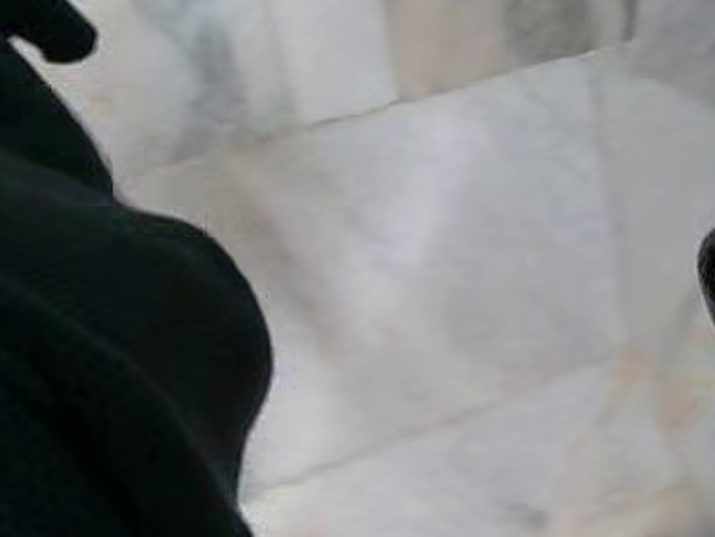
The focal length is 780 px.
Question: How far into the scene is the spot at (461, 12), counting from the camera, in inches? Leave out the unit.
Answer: 31.4

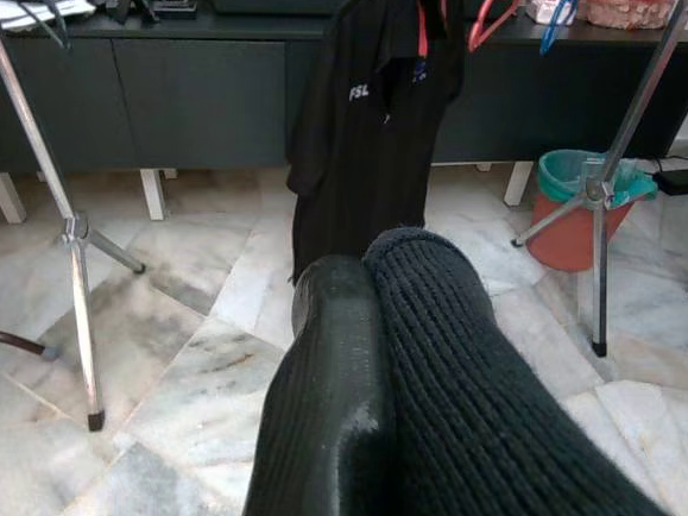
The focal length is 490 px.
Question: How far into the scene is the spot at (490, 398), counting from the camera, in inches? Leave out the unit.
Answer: 2.4

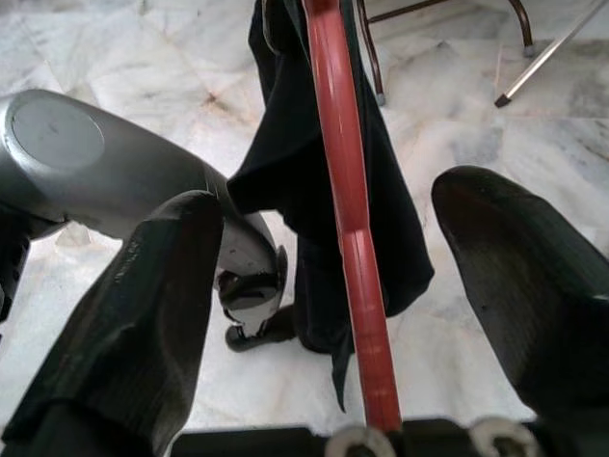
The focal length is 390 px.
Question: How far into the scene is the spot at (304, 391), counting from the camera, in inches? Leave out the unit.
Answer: 28.9

